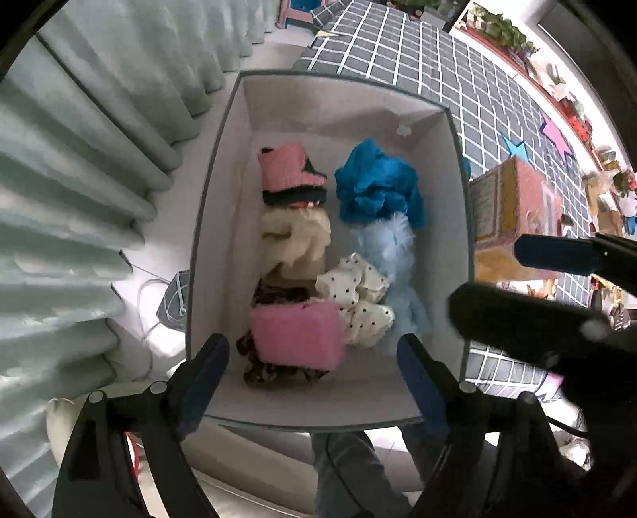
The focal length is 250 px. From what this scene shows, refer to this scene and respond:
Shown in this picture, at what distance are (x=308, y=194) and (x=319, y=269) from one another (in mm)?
69

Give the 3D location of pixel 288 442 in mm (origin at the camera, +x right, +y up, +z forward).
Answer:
(-84, -594, 697)

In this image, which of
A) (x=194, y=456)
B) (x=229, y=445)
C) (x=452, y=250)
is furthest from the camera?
(x=229, y=445)

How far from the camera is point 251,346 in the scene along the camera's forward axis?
20.4cm

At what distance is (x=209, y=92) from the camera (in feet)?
2.62

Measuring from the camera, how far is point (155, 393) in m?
0.06

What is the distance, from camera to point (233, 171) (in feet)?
0.67

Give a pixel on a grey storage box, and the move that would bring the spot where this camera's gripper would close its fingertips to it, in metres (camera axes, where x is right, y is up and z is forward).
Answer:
(418, 100), offset (0.102, 0.199, 0.046)

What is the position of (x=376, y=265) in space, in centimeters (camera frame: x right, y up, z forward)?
(5.4, 0.4, 20.3)

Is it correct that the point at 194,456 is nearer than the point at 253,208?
No

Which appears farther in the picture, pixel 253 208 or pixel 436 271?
pixel 253 208

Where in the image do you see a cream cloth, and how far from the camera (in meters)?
(294, 239), 0.191 meters

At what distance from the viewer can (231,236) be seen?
22.4 centimetres

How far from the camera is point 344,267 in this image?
203 millimetres

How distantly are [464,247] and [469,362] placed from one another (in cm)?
17.5

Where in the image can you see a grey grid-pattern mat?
(458, 71)

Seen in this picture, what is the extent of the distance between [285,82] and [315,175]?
0.10 m

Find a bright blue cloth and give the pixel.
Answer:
(374, 183)

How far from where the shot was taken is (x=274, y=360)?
181mm

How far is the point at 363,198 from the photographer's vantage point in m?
0.20

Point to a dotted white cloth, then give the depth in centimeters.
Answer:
(358, 295), 18.7 centimeters

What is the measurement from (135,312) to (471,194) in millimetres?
1009

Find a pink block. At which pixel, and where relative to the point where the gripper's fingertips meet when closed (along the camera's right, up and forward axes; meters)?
(297, 337), offset (-0.011, -0.011, 0.036)
